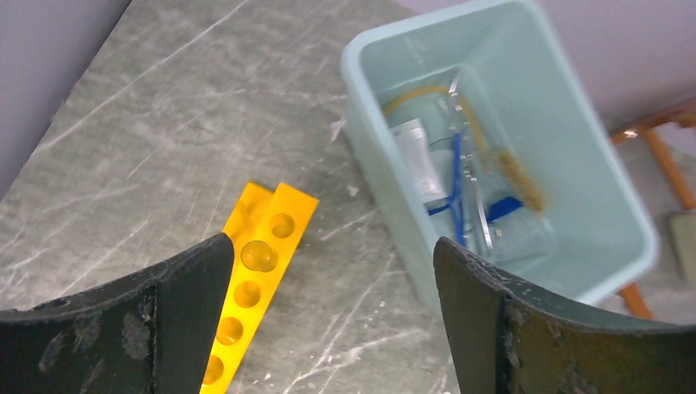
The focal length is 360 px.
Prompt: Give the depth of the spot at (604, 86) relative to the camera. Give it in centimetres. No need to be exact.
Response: About 49 centimetres

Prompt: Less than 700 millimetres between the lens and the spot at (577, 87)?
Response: Yes

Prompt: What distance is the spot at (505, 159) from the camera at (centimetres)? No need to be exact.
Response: About 43 centimetres

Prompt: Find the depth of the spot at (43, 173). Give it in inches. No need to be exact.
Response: About 14 inches

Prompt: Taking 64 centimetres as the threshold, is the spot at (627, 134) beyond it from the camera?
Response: No

